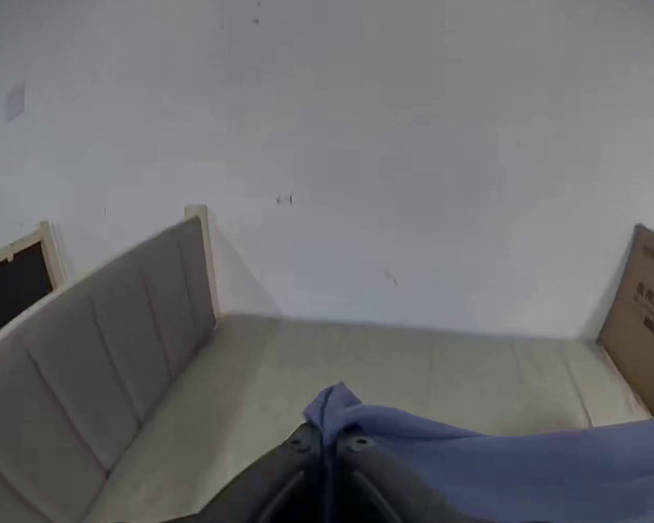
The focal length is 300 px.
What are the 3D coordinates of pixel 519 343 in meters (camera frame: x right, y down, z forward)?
(0.653, 0.257, 0.852)

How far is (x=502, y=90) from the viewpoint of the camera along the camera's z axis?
654 millimetres

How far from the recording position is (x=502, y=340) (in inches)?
34.34

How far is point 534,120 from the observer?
2.186 feet

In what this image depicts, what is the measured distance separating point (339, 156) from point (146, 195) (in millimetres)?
648

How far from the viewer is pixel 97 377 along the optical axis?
1.383 ft

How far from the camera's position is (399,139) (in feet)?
2.48

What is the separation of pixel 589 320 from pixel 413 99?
1009mm

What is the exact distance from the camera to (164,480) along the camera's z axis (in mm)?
410

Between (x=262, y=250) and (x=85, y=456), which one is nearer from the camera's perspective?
(x=85, y=456)

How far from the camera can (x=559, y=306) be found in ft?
2.78

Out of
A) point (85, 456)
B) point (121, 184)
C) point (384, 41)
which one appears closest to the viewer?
point (85, 456)

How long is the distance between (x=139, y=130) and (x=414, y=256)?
963 mm

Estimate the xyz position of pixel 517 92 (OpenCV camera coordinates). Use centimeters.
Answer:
(51.5, -48.5, 64.7)

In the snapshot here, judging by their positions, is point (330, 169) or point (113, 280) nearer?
point (113, 280)

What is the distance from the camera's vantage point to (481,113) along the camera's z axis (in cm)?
69.2

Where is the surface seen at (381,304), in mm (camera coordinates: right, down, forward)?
(174, 134, 932)

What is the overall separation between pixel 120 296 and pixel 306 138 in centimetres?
60.2

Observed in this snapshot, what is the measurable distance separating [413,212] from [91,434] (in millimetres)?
928

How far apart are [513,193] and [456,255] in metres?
0.26

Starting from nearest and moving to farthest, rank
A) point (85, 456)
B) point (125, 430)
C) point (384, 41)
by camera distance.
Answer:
point (85, 456)
point (125, 430)
point (384, 41)

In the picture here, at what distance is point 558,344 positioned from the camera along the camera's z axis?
0.84 meters

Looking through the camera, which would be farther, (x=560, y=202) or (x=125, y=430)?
(x=560, y=202)
